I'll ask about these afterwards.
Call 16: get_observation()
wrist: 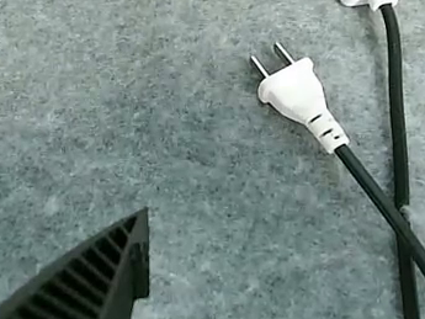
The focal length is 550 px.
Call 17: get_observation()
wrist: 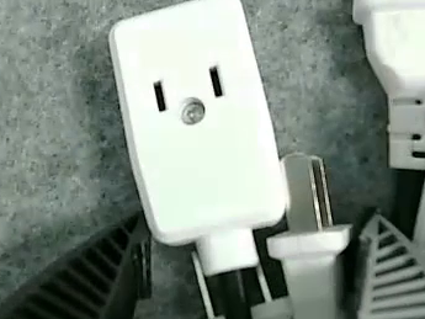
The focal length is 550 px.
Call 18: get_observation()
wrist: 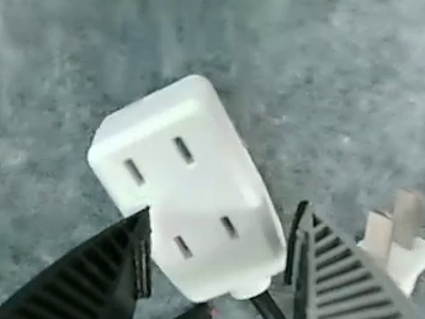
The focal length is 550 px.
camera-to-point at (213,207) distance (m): 0.123
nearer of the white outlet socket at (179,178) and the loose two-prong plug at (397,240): white outlet socket
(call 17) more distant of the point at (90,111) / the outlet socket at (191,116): point at (90,111)
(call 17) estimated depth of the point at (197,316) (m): 0.116
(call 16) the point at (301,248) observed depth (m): 0.209
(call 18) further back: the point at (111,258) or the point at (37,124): point at (37,124)
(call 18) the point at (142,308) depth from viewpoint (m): 0.157
